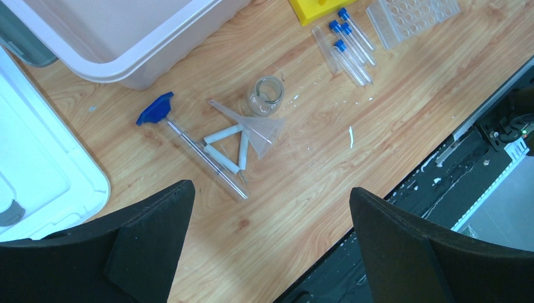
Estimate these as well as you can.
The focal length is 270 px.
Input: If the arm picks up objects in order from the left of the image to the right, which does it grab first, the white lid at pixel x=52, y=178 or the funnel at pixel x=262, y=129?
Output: the white lid
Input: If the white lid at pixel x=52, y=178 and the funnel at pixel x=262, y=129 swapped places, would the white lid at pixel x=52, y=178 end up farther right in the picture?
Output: yes
